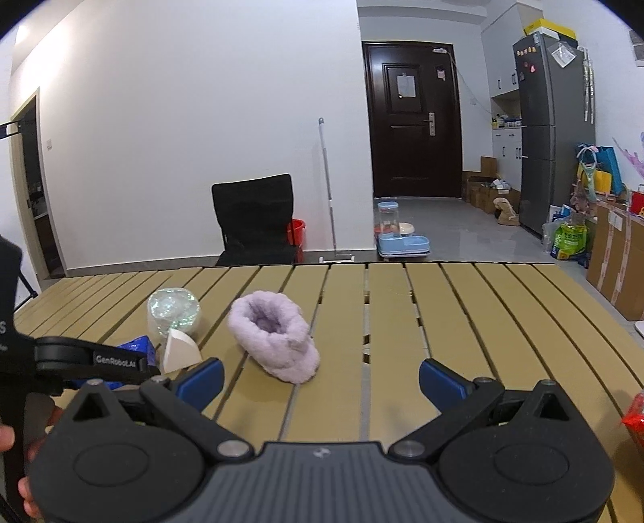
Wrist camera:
Measure how much further back the point at <203, 317> is relative to the point at <523, 429>.
Answer:
0.31 meters
How far is the point at <408, 112> to the point at <463, 243>?
Answer:
2.24 meters
How far from the camera would you say the point at <463, 243> is?
Answer:
2.03 meters
I need the actual distance from the point at <203, 317> to the point at <417, 43>, not the on-screen one.
Answer:
4.20 meters
Measure how much further back the point at <417, 43> is relative to the point at <430, 281>.
Answer:
2.31 meters
